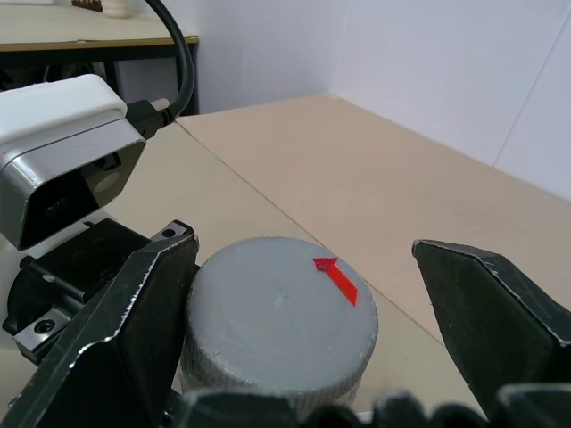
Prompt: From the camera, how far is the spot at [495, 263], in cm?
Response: 7.2 centimetres.

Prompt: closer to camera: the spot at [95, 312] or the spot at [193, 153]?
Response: The spot at [95, 312].

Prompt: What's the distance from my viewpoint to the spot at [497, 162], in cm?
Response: 59.0 centimetres.

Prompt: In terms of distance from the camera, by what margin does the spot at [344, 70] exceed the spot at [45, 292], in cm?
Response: 64.6 centimetres.

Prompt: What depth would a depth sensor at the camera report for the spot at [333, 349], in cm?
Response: 7.7 centimetres.

